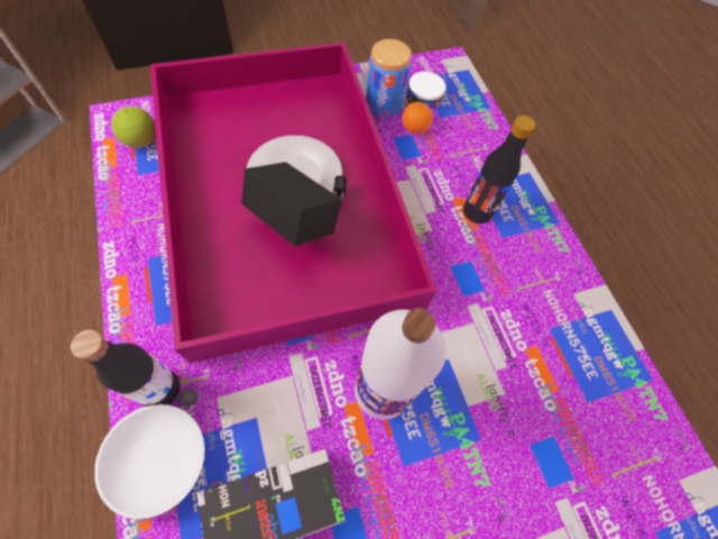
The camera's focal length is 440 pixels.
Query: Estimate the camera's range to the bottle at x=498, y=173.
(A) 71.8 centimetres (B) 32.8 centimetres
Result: A
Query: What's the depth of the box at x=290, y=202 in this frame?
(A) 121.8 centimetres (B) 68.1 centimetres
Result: B
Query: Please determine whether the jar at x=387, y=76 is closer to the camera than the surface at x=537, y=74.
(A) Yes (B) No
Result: A
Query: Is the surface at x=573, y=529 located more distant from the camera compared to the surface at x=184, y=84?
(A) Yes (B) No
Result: B
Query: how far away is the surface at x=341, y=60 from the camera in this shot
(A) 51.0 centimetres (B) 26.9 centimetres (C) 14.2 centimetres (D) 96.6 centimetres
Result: D
